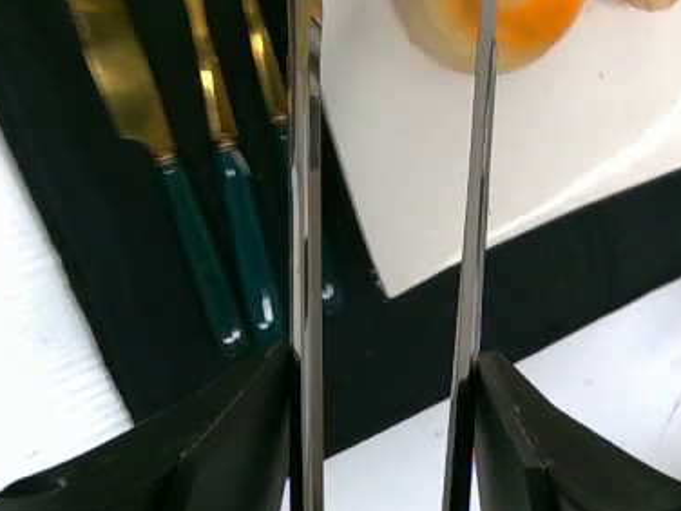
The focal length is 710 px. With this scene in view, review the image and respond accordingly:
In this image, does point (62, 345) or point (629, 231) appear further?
point (629, 231)

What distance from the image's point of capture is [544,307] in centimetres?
35.3

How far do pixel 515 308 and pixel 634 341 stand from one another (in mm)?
105

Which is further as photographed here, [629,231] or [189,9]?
[629,231]

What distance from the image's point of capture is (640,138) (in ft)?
1.109

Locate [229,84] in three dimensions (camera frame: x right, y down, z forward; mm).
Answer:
(-40, -62, 265)

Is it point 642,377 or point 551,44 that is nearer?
point 551,44

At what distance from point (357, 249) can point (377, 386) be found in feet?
0.226

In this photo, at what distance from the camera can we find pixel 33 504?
6.4cm

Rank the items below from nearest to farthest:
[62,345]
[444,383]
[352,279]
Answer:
[62,345]
[352,279]
[444,383]

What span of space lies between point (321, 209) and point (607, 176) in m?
0.147

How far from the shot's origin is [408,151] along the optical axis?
0.291 metres

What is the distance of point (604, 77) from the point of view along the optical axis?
324 millimetres

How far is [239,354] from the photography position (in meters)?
0.292

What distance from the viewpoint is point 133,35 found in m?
0.249

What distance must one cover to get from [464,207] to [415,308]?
2.02 inches

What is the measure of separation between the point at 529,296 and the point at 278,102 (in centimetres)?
15.9

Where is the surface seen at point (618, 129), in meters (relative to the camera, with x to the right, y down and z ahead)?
(0.134, -0.061, 0.333)

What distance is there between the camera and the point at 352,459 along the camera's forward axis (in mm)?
343

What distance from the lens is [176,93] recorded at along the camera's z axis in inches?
10.21

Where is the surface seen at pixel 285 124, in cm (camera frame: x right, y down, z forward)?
(-2.0, -5.0, 27.6)

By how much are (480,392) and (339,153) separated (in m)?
0.172

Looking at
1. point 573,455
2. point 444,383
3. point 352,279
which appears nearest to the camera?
point 573,455
